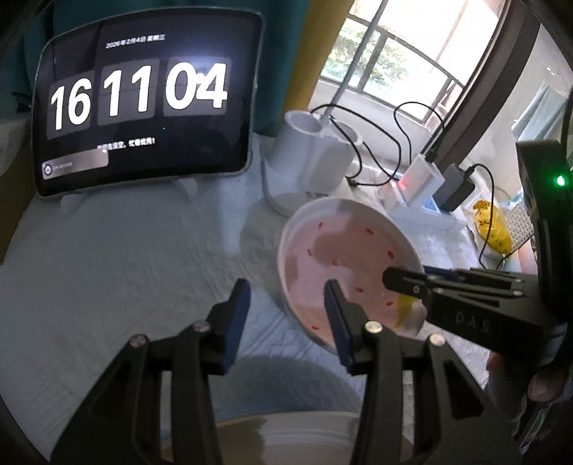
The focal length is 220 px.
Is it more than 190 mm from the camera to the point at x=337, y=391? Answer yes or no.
no
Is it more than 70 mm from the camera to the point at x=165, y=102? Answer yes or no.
yes
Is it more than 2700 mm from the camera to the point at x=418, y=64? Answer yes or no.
no
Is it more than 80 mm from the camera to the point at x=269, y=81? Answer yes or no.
yes
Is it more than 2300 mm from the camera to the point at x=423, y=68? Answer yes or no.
no
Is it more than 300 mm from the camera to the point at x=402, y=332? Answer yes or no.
no
